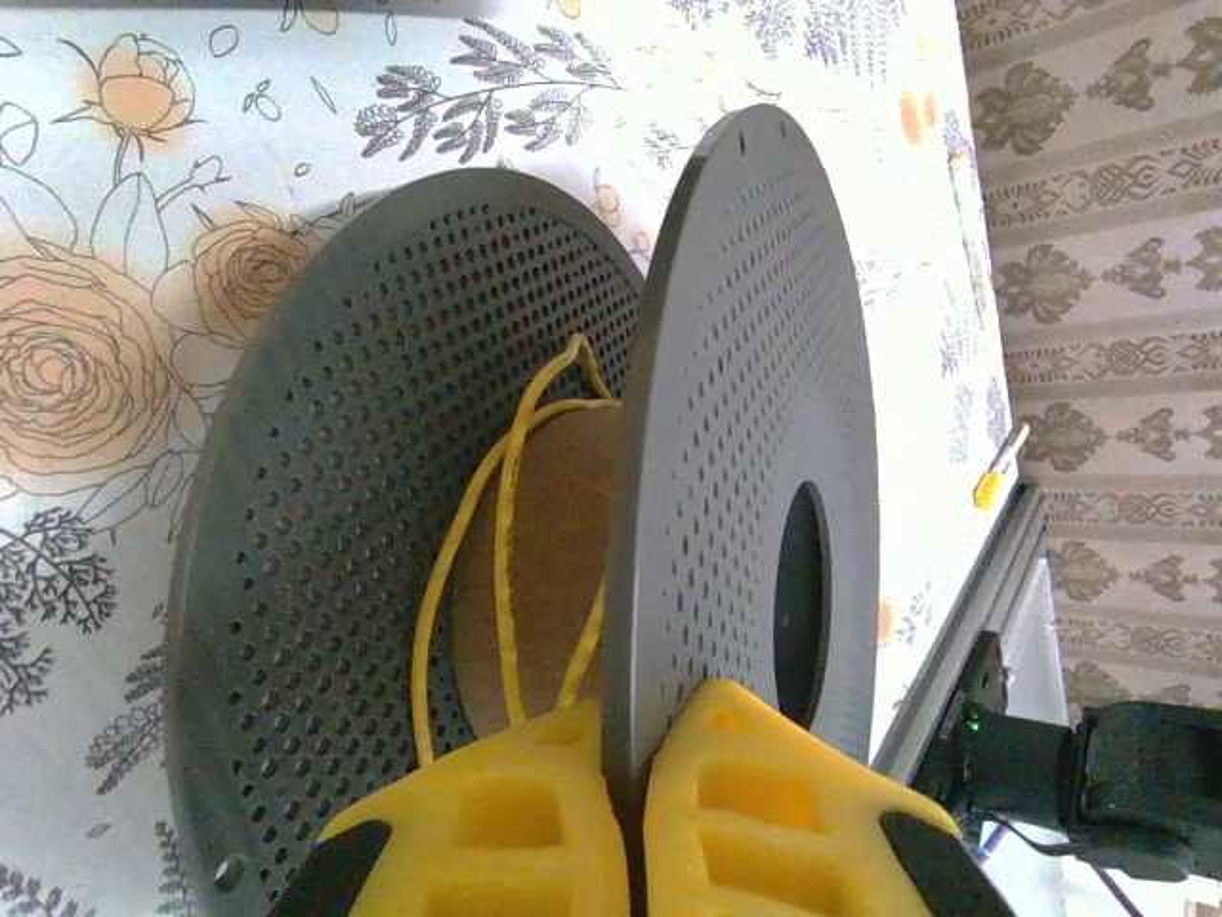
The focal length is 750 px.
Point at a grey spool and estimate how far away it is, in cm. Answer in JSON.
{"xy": [392, 363], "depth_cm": 14.8}
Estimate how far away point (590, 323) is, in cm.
20.5
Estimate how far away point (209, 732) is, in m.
0.115
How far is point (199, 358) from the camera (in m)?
0.148
